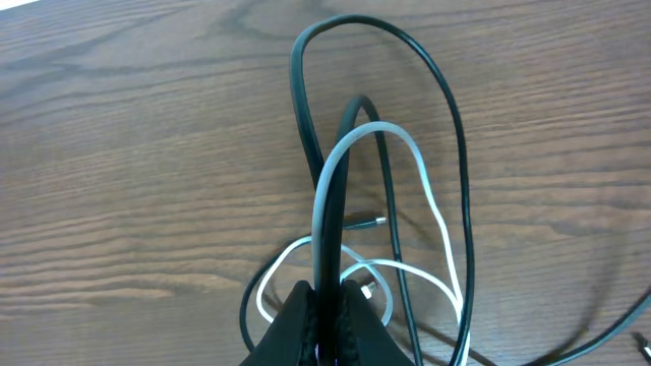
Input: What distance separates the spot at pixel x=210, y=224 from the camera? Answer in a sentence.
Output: Its depth is about 11.1 inches.
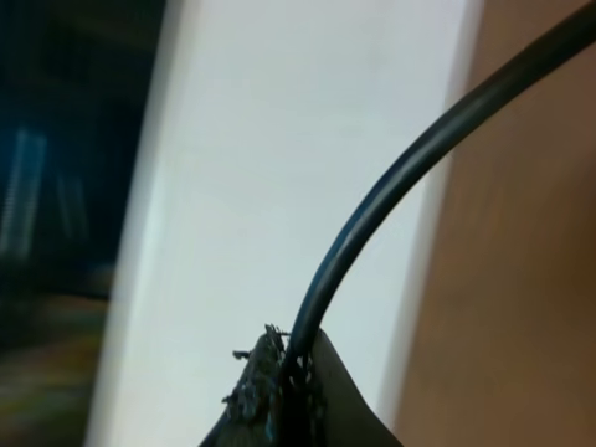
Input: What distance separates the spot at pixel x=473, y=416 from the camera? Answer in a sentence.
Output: Its depth is about 16.2 inches.
